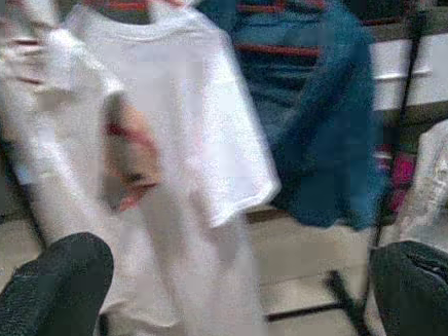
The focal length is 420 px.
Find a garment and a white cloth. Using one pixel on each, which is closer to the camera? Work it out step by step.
Garment: pixel (315, 110), depth: about 59.5 cm
White cloth: pixel (185, 287), depth: about 79.5 cm
Depths: 59.5 < 79.5
Closer to the camera: garment
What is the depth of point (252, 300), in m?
0.803
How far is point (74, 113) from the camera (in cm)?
57.7
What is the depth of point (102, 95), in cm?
53.6
